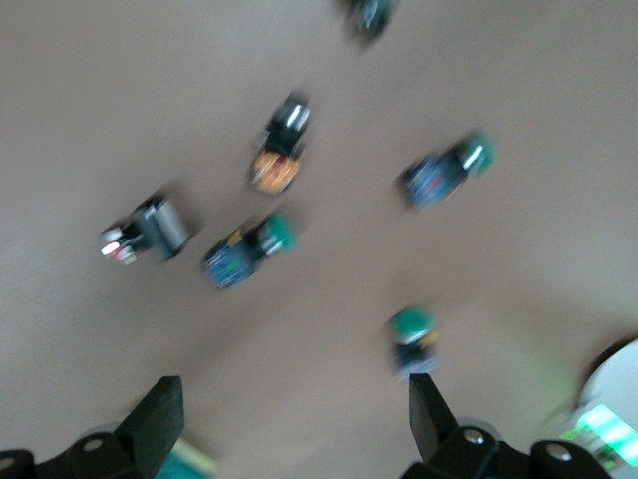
Q: Looking at this photo, what's the depth of the spot at (282, 102), in meters?
A: 0.323 meters
Q: Depth estimate for the spot at (546, 221), please. Answer in meters.
A: 0.426 meters
Q: How far are the spot at (391, 105) and the spot at (266, 149) from each other, in meters?
A: 0.122 meters
Q: What's the camera depth reading for the spot at (611, 50), in meters?
A: 0.371 meters
Q: Depth of the spot at (266, 149) from the viewer, in meters?
A: 0.308 meters
Q: the depth at the spot at (37, 54), in meters?
A: 0.277 meters
